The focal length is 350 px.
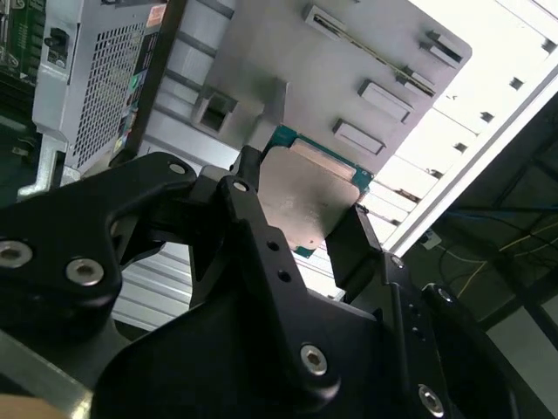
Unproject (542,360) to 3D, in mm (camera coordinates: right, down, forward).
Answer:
(1143, 660, 1472)

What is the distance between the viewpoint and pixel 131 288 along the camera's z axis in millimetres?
528

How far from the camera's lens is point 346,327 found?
83 millimetres

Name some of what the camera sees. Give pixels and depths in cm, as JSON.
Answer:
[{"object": "cpu", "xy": [305, 188], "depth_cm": 14.0}, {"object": "grey tray", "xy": [332, 70], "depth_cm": 34.3}]

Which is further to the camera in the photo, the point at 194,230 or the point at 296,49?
the point at 296,49

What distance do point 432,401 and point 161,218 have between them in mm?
80

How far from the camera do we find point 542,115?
1.158 meters

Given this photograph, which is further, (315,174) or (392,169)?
(392,169)

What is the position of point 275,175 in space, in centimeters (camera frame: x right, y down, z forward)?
(-0.1, -1.3, 13.7)

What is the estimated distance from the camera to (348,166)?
0.138 metres

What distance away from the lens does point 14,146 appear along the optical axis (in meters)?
0.341

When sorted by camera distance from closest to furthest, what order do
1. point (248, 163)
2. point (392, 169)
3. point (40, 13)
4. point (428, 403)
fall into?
point (428, 403) < point (248, 163) < point (40, 13) < point (392, 169)

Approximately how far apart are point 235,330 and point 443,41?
13.00 inches

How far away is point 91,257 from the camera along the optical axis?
63 millimetres

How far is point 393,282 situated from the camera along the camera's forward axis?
10.3 cm

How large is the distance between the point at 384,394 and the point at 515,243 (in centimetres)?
171.0

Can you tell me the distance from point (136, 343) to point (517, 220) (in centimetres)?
166.3

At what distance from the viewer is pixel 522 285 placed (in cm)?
132.1
